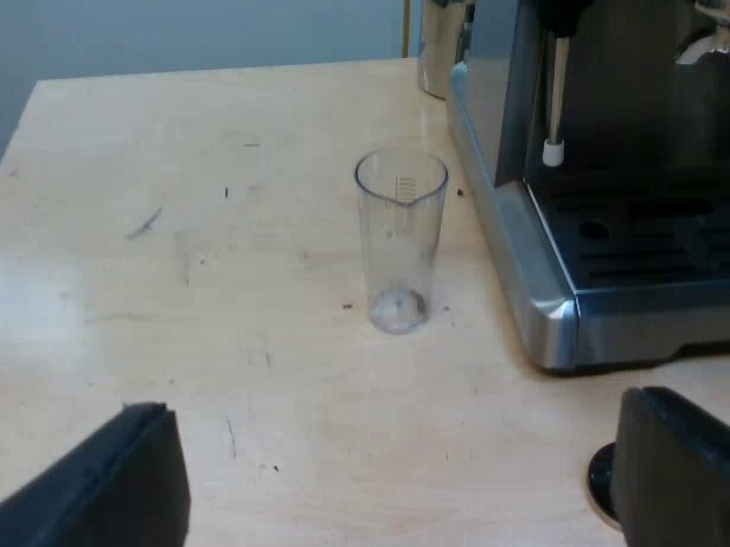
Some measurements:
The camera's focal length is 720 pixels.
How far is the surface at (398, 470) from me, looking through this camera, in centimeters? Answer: 39 cm.
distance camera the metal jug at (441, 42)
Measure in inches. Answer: 25 in.
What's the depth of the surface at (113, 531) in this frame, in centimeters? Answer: 9 cm.
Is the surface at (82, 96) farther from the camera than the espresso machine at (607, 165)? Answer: Yes.
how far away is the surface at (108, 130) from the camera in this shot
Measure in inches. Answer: 26 in.
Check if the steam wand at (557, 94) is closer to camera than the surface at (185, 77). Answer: Yes.
